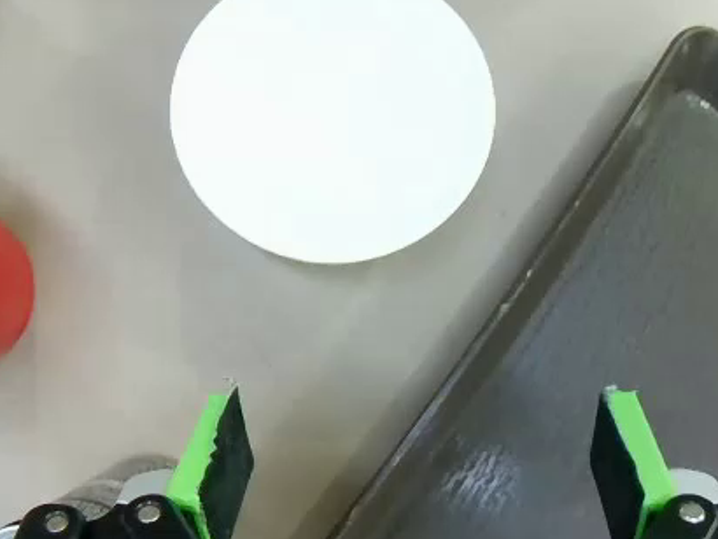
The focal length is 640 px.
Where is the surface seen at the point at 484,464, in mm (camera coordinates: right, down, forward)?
(44, 71, 220)

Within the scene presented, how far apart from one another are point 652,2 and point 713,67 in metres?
0.037

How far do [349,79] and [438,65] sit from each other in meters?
0.030

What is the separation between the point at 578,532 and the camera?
0.696ft

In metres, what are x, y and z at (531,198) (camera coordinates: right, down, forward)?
(0.061, -0.025, 0.219)

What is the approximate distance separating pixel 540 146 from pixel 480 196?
0.096ft

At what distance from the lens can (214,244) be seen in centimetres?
22.0

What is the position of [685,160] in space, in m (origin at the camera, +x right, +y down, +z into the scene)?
(0.130, -0.043, 0.229)

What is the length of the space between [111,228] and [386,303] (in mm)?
101

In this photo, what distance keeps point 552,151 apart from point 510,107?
22 mm

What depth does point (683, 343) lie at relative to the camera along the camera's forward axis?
21.9cm

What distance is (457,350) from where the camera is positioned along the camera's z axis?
0.215m

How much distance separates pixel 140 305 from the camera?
217 millimetres

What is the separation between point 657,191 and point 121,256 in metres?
0.202

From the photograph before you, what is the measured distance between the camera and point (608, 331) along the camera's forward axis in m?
0.226

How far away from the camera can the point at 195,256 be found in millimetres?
220

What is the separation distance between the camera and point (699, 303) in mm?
222

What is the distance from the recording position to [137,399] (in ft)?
0.702
